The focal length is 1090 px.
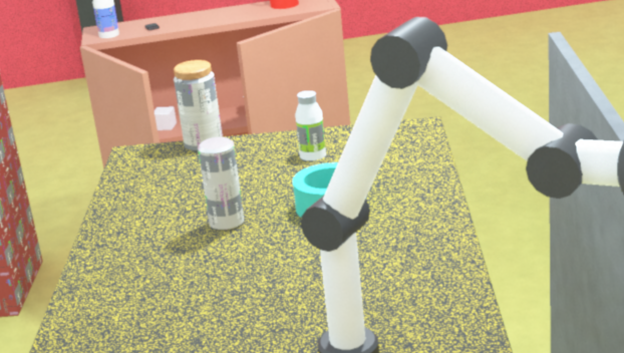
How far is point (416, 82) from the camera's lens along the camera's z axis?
3.502ft

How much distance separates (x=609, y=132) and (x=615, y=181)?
1.757ft

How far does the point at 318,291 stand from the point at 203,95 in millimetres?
552

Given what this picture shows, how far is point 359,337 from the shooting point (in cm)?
125.8

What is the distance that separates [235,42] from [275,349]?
165.1cm

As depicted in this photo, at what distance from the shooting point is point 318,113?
1817 millimetres

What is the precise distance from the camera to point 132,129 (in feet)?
8.38

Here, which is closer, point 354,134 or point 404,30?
point 404,30

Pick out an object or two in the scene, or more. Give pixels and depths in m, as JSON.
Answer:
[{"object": "can", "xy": [221, 184], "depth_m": 1.600}, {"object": "bottle", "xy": [310, 127], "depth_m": 1.818}, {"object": "jar", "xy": [197, 102], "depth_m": 1.878}]

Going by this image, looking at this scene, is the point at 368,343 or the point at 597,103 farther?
the point at 597,103

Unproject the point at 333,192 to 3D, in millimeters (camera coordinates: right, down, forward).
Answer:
(23, 17, 1171)

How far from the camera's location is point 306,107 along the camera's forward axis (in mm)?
1810

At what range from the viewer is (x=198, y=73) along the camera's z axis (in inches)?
73.28

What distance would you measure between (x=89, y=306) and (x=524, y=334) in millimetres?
1625

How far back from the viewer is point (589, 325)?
1.79 meters

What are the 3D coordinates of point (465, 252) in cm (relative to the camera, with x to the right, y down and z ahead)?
(21.2, 10.4, 150.9)

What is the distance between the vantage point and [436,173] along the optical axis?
5.732ft

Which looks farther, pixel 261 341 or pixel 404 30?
pixel 261 341
